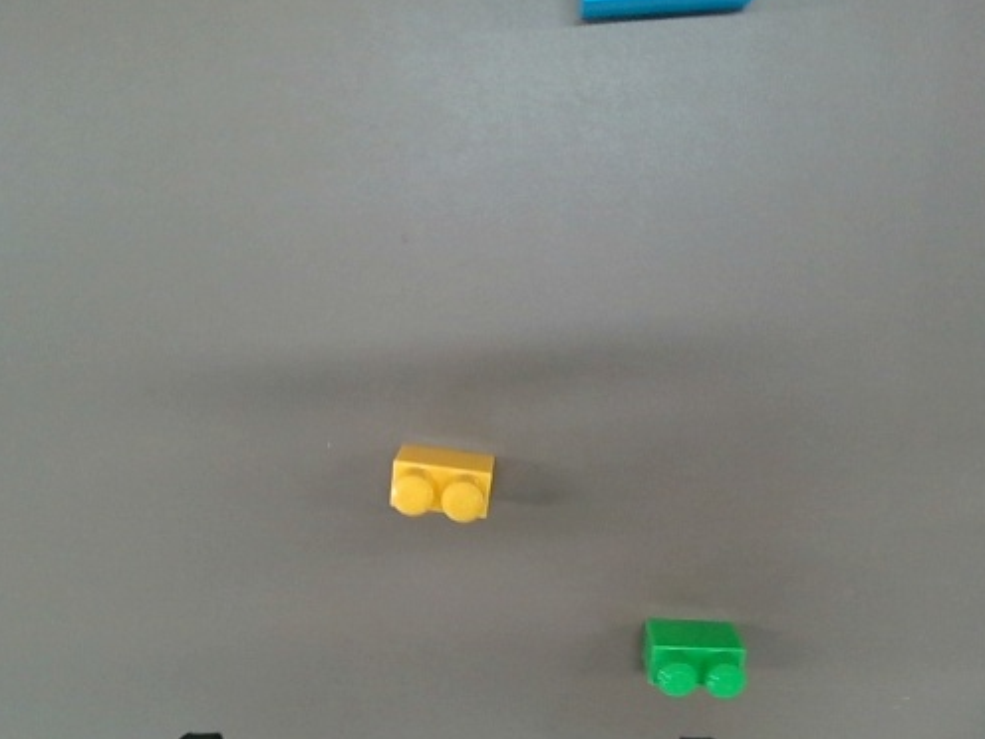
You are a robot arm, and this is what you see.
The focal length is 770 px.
Q: Estimate the physical length of the green brick from the picture. Measure in m. Round it.
A: 0.07 m.
Q: Estimate the physical length of the yellow block from the picture. Measure in m. Round it.
A: 0.06 m.
Q: Give me the range from the camera to the green brick. Measure in m. Round it.
A: 0.52 m.
